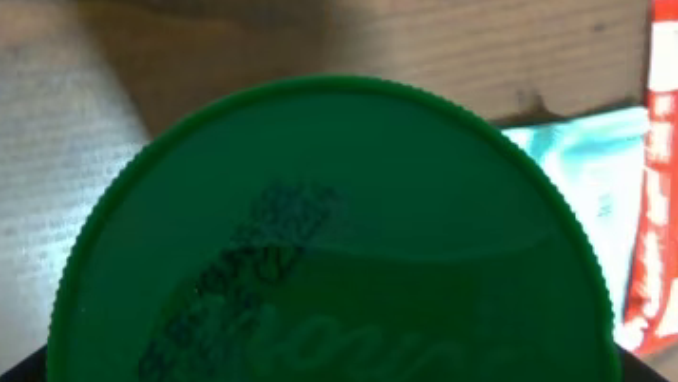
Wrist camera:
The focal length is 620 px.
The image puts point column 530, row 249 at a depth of 0.069 m.
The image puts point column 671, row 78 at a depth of 0.230 m.
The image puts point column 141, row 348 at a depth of 0.067 m.
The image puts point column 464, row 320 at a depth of 0.068 m.
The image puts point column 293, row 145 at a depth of 0.068 m.
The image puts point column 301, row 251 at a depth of 0.067 m.
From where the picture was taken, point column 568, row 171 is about 0.217 m away.
